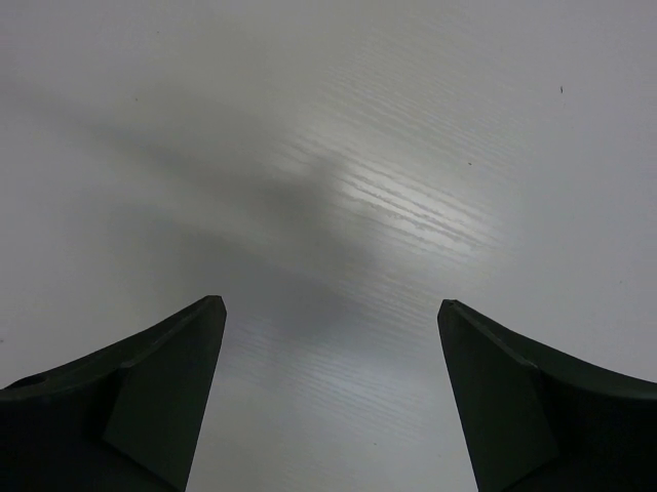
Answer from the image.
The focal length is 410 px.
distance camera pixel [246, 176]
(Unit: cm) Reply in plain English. Pixel [246, 176] sits 21.4 cm from the camera.
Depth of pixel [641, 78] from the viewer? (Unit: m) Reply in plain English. Looking through the camera, pixel [641, 78] is about 0.218 m away.
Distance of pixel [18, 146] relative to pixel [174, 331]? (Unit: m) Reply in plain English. The distance of pixel [174, 331] from pixel [18, 146] is about 0.173 m.
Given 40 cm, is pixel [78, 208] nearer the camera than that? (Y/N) Y
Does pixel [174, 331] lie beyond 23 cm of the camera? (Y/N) N
